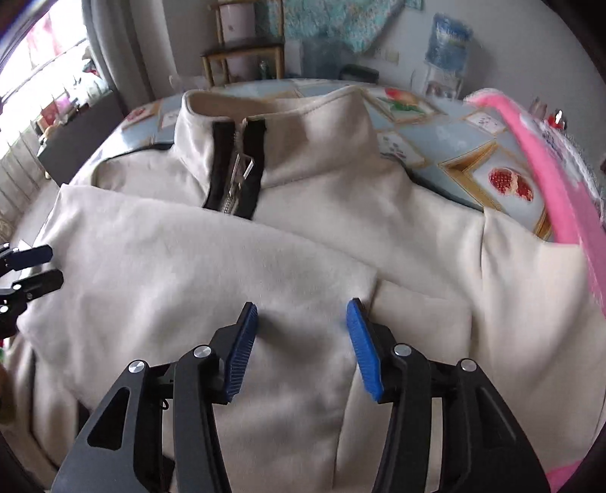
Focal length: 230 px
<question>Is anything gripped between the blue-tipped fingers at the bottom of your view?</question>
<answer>No, the blue-tipped fingers are open with nothing gripped between them.</answer>
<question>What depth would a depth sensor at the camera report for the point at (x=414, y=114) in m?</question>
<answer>0.256 meters</answer>
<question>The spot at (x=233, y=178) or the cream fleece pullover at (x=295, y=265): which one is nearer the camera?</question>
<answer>The cream fleece pullover</answer>
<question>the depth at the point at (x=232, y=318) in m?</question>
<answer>0.119 meters</answer>
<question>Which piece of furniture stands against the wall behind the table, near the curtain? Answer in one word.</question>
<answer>Chair</answer>
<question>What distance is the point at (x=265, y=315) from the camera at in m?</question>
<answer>0.118 meters</answer>
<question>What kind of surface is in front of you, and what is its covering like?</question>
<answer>A table with a fruit-patterned cover</answer>
